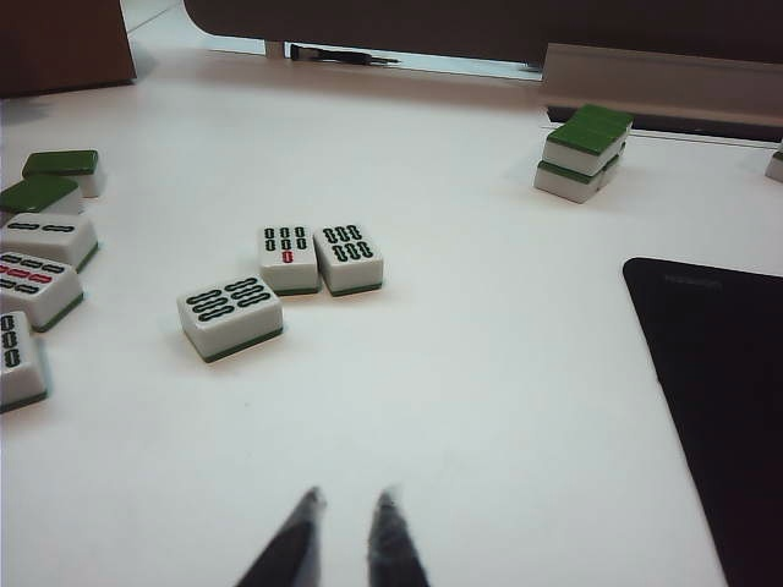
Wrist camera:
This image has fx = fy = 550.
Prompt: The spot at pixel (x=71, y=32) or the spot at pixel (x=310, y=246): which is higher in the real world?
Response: spot at pixel (x=71, y=32)

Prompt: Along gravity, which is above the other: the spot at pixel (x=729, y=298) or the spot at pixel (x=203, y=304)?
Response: spot at pixel (x=203, y=304)

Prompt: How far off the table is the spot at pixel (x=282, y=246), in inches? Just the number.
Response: 0.9

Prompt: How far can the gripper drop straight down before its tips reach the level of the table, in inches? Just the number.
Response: 4.5

